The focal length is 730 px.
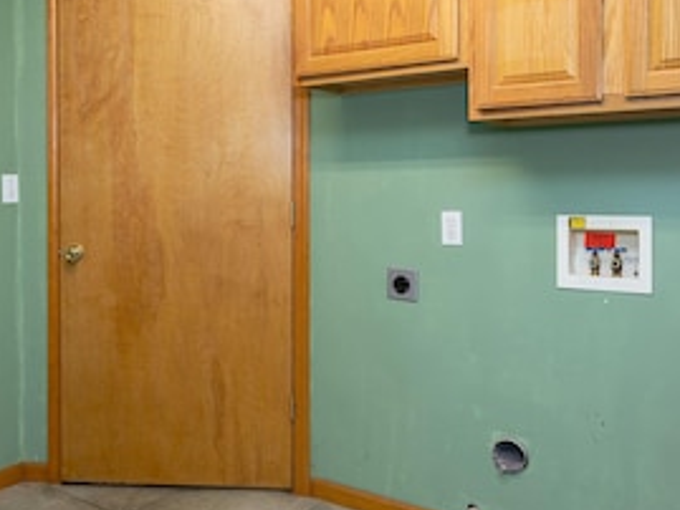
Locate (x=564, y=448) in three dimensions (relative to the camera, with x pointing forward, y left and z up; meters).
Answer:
(2.47, -0.71, -0.62)

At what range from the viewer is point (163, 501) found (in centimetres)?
289

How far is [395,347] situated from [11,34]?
203cm

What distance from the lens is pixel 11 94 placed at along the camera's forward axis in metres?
2.89

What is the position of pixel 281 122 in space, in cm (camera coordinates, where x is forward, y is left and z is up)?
(286, 24, 53)

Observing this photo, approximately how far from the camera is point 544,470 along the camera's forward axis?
2.51 metres

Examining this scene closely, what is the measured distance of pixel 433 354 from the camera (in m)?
2.68

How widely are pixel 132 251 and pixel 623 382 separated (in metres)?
1.86

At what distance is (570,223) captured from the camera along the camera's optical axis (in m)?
2.41

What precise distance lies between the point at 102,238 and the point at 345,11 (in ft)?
4.54

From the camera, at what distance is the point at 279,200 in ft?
9.50

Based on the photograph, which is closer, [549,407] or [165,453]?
[549,407]

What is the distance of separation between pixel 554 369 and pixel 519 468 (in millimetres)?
362

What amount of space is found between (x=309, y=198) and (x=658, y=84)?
4.42 ft

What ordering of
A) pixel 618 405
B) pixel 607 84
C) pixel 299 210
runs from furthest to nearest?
pixel 299 210 > pixel 618 405 > pixel 607 84

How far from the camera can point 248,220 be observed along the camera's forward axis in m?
2.91

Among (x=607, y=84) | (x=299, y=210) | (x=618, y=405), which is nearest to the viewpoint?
(x=607, y=84)

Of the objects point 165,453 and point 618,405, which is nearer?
point 618,405

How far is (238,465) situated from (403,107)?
5.18 feet

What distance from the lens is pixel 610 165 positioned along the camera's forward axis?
232cm

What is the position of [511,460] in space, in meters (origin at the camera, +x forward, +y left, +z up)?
(2.57, -0.56, -0.69)

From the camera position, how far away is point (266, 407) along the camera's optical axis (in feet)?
9.72

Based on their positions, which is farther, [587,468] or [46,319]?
[46,319]
